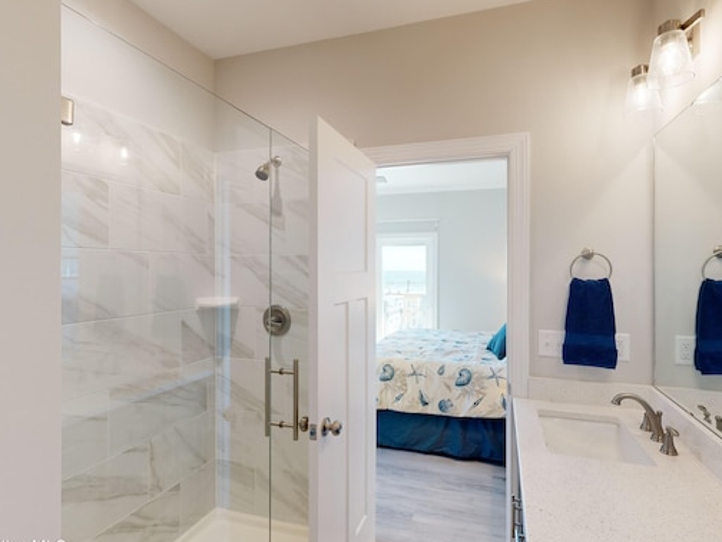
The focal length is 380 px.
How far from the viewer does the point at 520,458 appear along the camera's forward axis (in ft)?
3.77

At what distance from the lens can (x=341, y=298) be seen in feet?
4.86

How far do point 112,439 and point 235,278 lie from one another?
0.87 m

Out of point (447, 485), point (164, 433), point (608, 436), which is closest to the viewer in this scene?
point (608, 436)

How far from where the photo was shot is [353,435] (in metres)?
1.64

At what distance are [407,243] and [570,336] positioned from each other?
4192 millimetres

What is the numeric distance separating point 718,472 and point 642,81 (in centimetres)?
138

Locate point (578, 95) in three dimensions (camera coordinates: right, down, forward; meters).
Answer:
(0.95, -0.77, 1.56)

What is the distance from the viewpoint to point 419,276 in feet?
18.5

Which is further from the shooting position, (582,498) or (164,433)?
(164,433)

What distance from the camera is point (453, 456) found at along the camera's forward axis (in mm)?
2930

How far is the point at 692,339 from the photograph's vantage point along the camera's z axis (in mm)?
1232

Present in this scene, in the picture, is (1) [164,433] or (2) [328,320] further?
(1) [164,433]

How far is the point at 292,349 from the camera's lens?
74.7 inches

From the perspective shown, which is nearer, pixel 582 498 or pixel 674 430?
pixel 582 498

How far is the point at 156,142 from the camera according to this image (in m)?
1.87

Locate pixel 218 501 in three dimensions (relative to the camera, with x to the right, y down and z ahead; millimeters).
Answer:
(-762, 1252, 2131)

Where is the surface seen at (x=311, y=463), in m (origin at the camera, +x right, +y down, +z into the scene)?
(-0.16, 0.66, 1.31)

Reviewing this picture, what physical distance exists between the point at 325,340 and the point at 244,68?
1712 mm

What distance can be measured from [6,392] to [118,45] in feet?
5.65

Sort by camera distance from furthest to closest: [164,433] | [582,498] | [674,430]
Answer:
[164,433] > [674,430] > [582,498]

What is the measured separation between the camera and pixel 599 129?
153 centimetres

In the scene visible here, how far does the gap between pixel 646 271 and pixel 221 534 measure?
2446 millimetres
